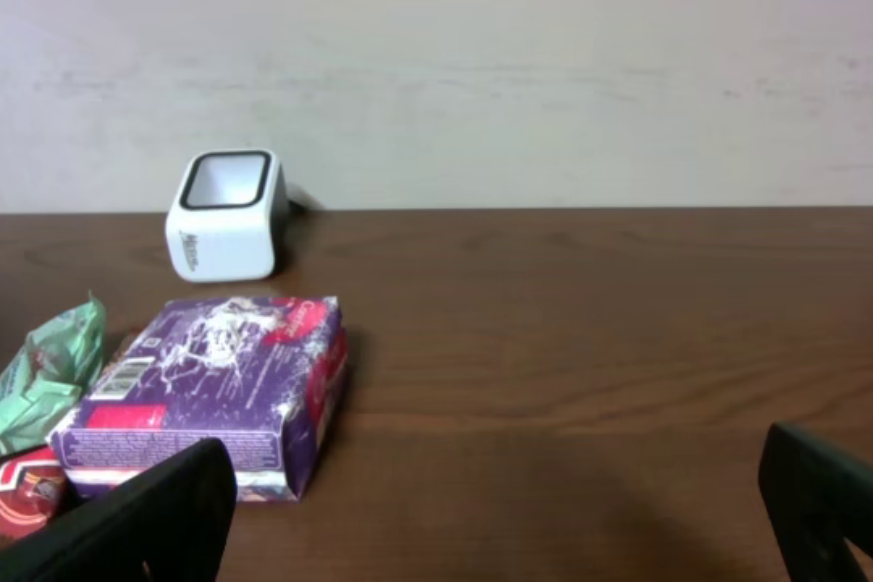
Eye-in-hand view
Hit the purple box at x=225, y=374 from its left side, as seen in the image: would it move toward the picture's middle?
yes
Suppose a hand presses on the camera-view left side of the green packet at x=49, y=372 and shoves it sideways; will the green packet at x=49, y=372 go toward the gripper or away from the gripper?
toward the gripper
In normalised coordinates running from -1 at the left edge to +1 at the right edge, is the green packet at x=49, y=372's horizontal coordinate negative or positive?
negative
